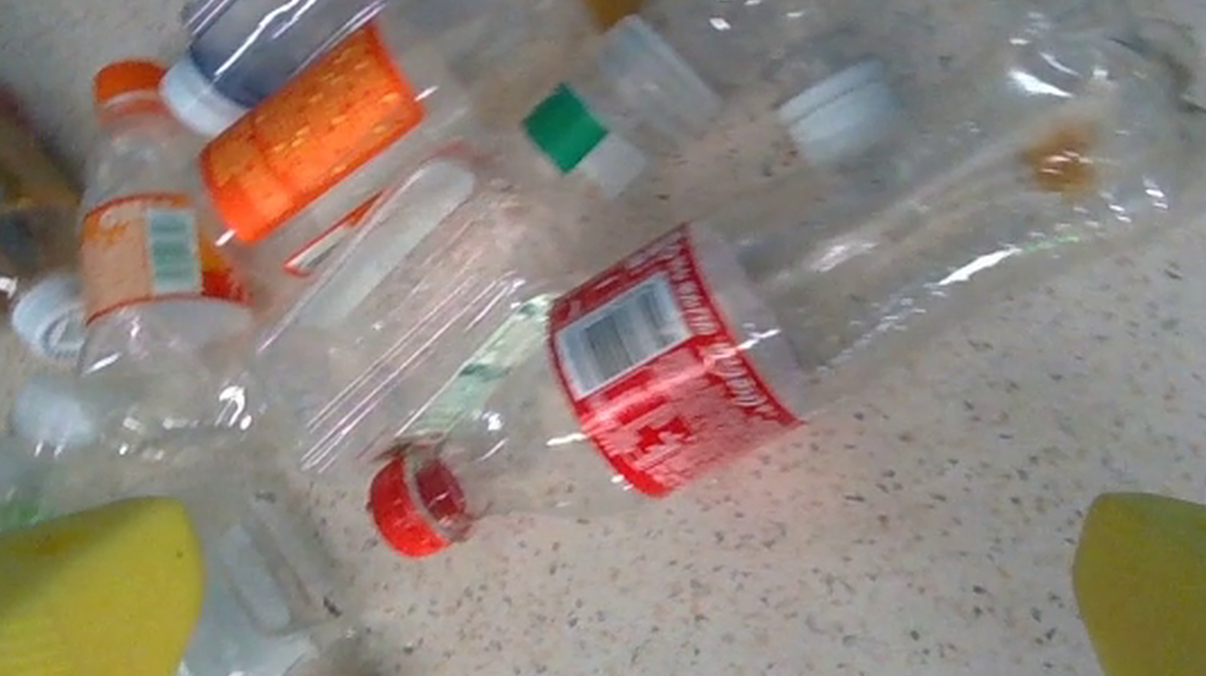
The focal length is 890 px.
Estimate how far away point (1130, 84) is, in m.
0.240
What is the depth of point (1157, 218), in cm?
23.2
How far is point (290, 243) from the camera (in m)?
0.284
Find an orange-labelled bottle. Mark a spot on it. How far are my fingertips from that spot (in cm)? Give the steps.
Where the fingertips would meet: at (634, 541), depth ≈ 9.3 cm
Orange-labelled bottle: at (313, 125), depth ≈ 27.3 cm
Ahead = object depth − fingertip depth = 27.3 − 9.3 = 18.0 cm
Right of the fingertips ≈ -9.6 cm
Down from the fingertips ≈ -6.1 cm
Straight-line distance = √(ahead² + right² + down²) = √(18.0² + (-9.6)² + (-6.1)²) = 21.3 cm
